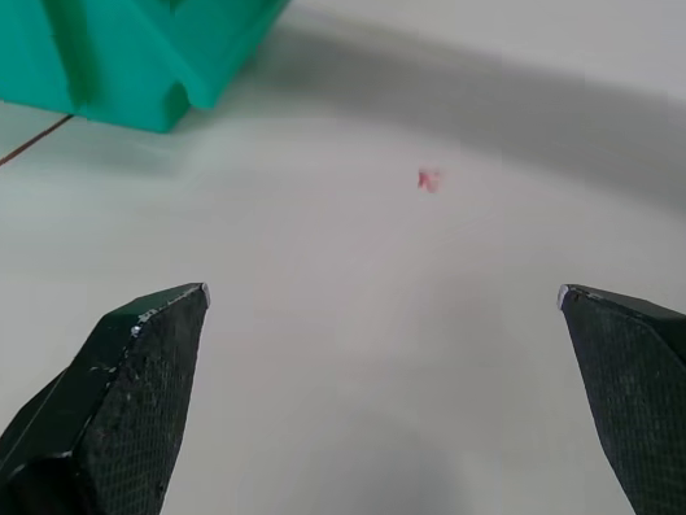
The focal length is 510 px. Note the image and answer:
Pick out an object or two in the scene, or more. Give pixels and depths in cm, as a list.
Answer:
- bin (117, 30): 16.1 cm

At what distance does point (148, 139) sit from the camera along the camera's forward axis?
0.196 m

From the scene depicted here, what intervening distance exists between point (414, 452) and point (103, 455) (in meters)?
0.076

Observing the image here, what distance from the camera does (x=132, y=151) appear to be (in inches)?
7.56

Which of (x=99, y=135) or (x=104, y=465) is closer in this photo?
(x=104, y=465)

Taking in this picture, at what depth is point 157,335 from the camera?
76 mm

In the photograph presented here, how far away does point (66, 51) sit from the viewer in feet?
0.556

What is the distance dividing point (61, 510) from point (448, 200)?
15.1 cm

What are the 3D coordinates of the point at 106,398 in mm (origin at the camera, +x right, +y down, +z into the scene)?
(-29, 17, 61)

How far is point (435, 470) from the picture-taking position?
11.5 centimetres

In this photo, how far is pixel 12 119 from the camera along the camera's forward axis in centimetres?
19.9

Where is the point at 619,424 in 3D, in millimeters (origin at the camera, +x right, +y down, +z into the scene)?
(44, 27, 82)

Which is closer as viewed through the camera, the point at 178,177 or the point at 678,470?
the point at 678,470

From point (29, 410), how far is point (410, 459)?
82 mm

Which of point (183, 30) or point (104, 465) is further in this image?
point (183, 30)

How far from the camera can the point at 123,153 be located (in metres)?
0.191

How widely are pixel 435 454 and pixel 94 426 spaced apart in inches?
3.20

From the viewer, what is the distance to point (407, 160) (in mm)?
196
